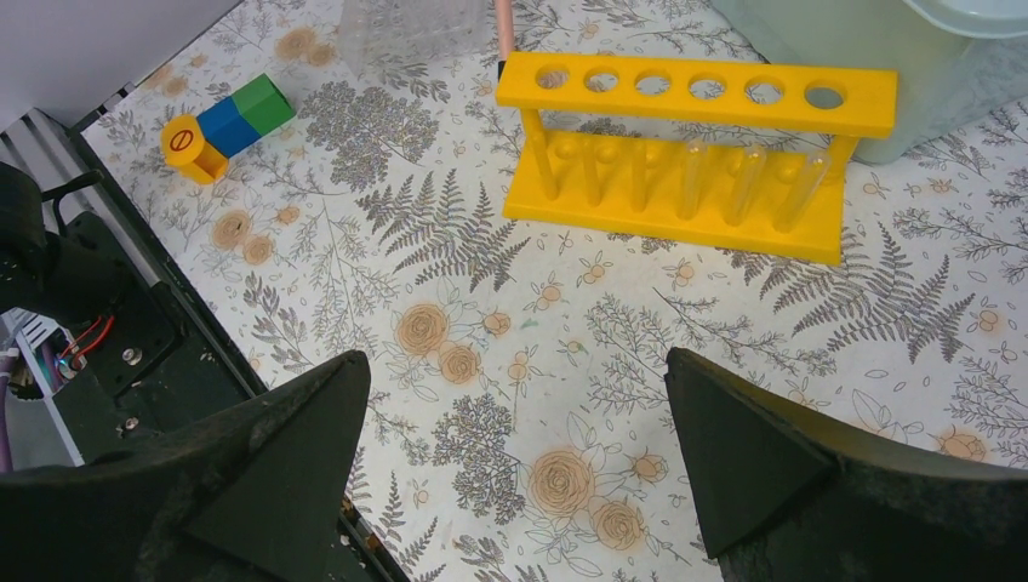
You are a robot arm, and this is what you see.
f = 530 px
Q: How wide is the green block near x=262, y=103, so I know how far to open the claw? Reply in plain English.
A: About 0.040 metres.
